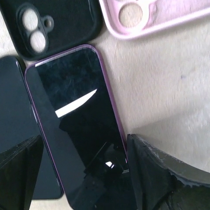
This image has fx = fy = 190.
Prompt: Before grasping the empty black phone case at (64,22), should you move the gripper right?
(A) Yes (B) No
Response: (B)

Prompt: Estimate the camera's range to the empty black phone case at (64,22).
(A) 3.4 inches (B) 5.5 inches (C) 8.9 inches (D) 2.1 inches
Response: (B)

